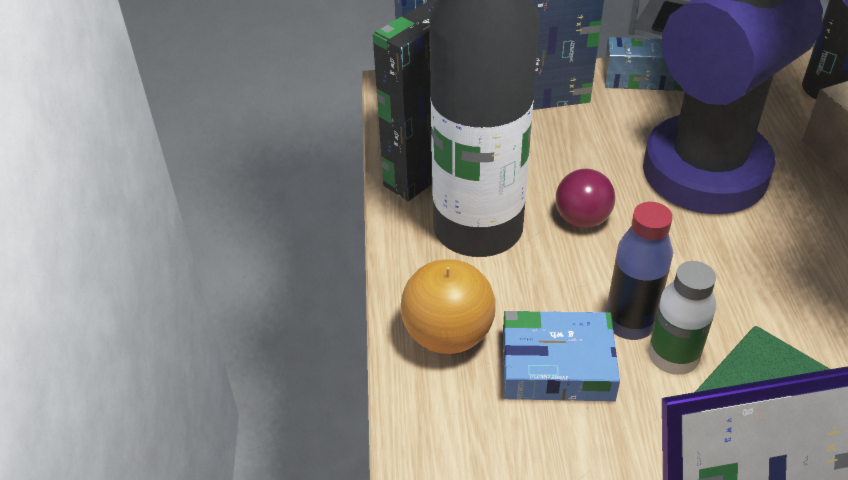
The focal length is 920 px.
[request] How far off is the bottle at x=684, y=319 from whoever took this picture? Measure in inches. Leave out the unit.
[reply] 28.3
[request] How far off is the ball at x=585, y=198 from whoever took this picture? Measure in inches. Leave out the unit.
[reply] 33.5
[request] How far off is the spot at x=131, y=181 from whoever took this picture? Measure in inches. Leave out the unit.
[reply] 40.3
